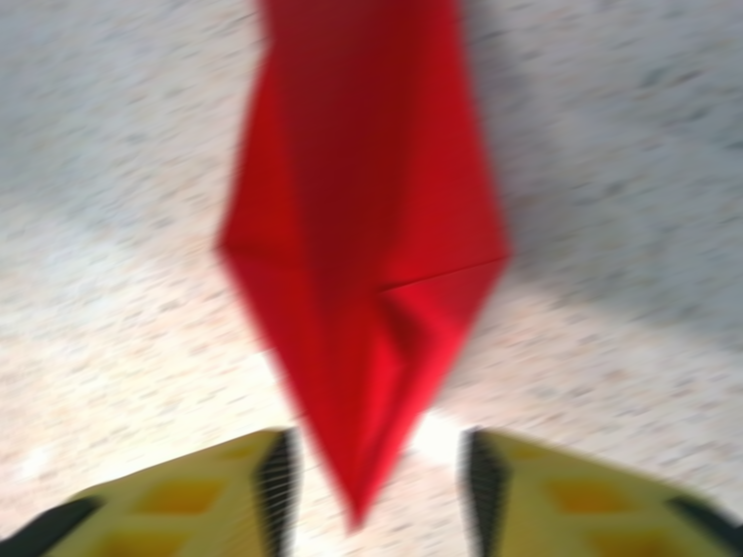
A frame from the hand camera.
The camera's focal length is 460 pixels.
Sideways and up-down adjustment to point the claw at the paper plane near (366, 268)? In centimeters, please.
left 0.4 centimetres, then up 0.8 centimetres

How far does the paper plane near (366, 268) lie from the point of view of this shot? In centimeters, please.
15.5 centimetres

